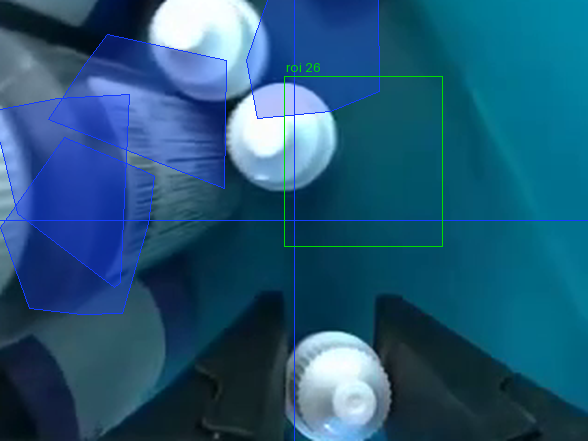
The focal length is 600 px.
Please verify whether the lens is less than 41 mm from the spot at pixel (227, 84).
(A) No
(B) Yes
(A)
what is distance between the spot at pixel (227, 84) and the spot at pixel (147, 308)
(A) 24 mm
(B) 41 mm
(B)
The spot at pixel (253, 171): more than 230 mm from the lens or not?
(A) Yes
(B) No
(B)
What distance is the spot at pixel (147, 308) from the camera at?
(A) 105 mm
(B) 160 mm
(A)
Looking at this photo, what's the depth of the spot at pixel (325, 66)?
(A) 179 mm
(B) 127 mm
(B)
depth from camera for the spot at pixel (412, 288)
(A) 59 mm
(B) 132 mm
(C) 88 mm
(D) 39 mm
(B)
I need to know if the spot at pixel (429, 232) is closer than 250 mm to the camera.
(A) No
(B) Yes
(B)
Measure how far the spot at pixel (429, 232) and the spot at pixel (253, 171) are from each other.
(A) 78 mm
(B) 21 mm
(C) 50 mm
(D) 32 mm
(C)
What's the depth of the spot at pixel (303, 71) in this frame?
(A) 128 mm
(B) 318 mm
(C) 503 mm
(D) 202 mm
(A)
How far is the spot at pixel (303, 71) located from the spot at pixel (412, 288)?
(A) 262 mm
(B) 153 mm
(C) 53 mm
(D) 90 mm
(C)
